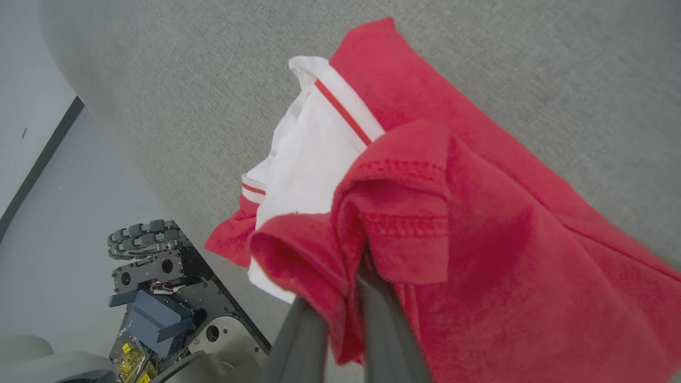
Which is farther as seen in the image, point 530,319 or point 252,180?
point 252,180

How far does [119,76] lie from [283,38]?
179mm

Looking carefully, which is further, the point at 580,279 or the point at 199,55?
the point at 199,55

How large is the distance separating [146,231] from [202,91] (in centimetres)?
30.2

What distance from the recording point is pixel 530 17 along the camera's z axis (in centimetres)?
14.0

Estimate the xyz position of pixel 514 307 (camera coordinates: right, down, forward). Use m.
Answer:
(0.083, 0.056, 0.123)

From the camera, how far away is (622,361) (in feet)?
0.37

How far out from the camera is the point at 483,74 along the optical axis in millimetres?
143

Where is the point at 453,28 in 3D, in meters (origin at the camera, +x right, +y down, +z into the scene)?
(0.066, -0.094, 0.149)

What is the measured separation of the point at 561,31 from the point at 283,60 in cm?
16.3

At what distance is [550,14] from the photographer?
137 mm

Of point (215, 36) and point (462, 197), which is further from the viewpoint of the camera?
point (215, 36)

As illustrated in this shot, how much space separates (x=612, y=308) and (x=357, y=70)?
0.17 meters

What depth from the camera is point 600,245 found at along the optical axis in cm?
12.0

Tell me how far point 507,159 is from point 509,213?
32 millimetres

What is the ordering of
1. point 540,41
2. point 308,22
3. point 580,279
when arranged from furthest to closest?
point 308,22, point 540,41, point 580,279

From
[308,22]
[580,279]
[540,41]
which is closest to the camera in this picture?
[580,279]

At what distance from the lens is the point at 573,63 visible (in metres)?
0.13

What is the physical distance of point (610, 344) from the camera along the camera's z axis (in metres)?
0.11

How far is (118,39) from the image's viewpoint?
0.24 metres

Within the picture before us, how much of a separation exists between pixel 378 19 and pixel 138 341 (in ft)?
1.80

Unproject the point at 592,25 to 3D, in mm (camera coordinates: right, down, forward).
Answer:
(136, -89, 132)

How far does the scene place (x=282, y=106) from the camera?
17.8 cm
